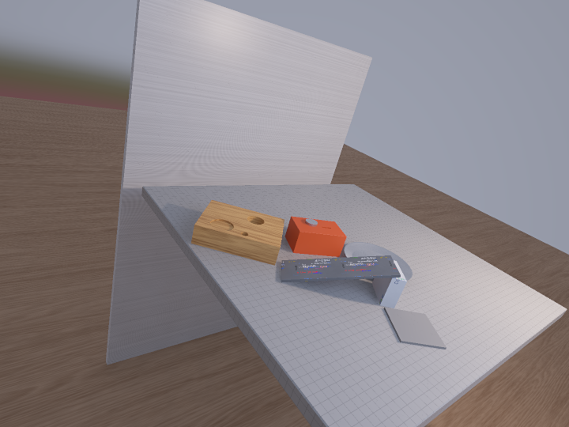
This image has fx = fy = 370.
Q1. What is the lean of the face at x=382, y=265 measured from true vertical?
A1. 72 deg.

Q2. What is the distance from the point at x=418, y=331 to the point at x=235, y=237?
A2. 41.4cm.

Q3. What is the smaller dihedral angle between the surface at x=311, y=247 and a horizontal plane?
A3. 90 deg.

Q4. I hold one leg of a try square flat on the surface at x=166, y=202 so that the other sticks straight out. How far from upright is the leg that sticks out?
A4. 0 deg.

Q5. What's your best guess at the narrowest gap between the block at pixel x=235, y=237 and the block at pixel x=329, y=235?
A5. 1.3cm.

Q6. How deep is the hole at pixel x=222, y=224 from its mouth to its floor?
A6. 0.4cm.

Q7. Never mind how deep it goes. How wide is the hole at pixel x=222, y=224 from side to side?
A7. 5.3cm.

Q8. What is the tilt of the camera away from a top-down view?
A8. 67 deg.

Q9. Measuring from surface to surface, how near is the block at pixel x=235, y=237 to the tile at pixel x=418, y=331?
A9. 24.7cm.

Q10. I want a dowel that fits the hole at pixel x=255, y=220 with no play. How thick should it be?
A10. 4.2cm.

